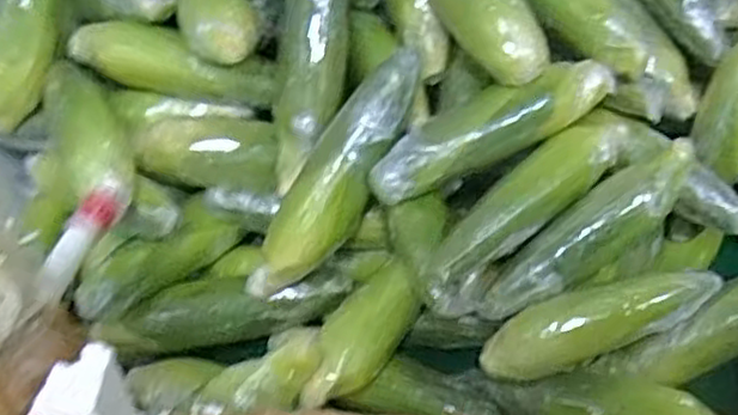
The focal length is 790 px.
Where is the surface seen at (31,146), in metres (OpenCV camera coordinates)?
(-0.355, -0.063, 0.898)

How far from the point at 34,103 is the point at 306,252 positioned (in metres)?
0.336

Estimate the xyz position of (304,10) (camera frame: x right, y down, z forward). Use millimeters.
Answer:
(-59, -191, 801)

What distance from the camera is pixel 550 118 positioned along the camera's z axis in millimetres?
725

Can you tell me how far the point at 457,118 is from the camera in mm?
731

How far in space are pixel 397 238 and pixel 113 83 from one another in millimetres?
360

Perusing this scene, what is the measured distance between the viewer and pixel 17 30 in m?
0.843

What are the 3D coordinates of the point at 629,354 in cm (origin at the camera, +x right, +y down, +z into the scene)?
(24.1, 13.6, 69.8)

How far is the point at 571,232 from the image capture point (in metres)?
0.698

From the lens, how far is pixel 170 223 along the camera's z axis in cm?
75.5

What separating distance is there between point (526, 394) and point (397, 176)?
0.750 ft

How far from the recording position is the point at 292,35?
0.834m

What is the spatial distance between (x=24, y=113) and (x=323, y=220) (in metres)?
0.346

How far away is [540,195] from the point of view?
69.0 centimetres

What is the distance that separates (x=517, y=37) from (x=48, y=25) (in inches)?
18.54

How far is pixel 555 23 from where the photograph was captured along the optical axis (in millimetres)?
756

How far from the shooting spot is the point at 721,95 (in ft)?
2.470

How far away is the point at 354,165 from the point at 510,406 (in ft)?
0.855
